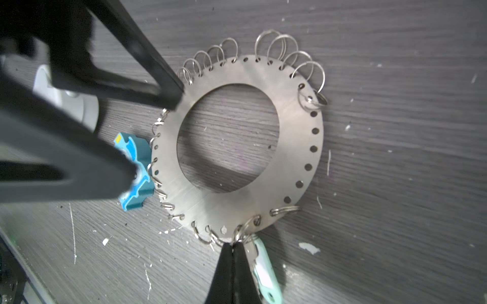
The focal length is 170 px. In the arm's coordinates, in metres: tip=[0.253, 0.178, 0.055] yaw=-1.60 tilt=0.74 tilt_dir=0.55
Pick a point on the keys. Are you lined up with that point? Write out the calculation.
Keys: at (259, 263)
Spot straight below the gripper: (240, 242)
Gap right in the image ≈ 0.007 m
Gap up in the image ≈ -0.015 m
Image right, in the arm's axes = (cos(yaw), sin(yaw)) = (cos(-1.60), sin(-1.60)) = (-0.029, -1.000)
Image up, in the arm's axes = (-sin(yaw), cos(yaw)) = (1.000, -0.029)
Move = gap right × image right + gap up × image up = 0.007 × (-0.029, -1.000) + (-0.015) × (1.000, -0.029) = (-0.015, -0.007) m
Goal = tip + move = (0.253, 0.178) + (-0.015, -0.007) = (0.238, 0.171) m
Distance to move = √((-0.015)² + (-0.007)²) = 0.017 m
Lined up (within 0.02 m)? 0.017 < 0.02, so yes
